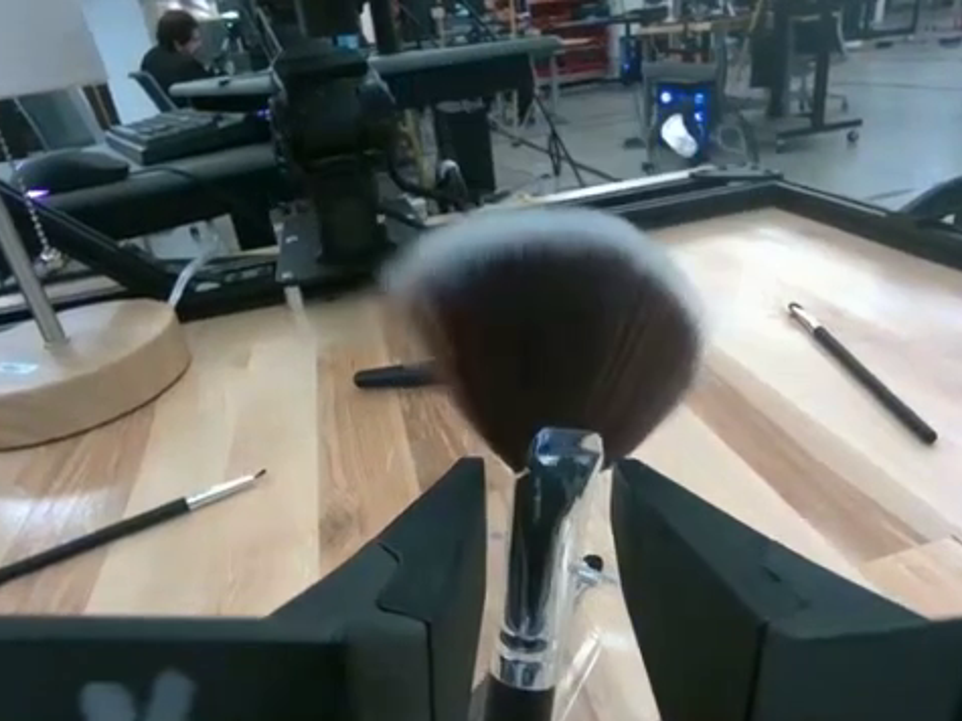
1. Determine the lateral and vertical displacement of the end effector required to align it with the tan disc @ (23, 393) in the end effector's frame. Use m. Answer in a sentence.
It's 0.257 meters left and 0.079 meters down in the gripper's frame.
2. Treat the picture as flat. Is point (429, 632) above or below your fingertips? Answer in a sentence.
In the picture, point (429, 632) is below the fingertips.
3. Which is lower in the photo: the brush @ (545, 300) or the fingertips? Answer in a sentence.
In the photo, the fingertips appear lower than the brush @ (545, 300).
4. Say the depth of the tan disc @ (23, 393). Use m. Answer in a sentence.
The camera sees the tan disc @ (23, 393) at a depth of 0.346 meters.
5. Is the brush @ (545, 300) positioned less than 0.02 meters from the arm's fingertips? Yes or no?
No.
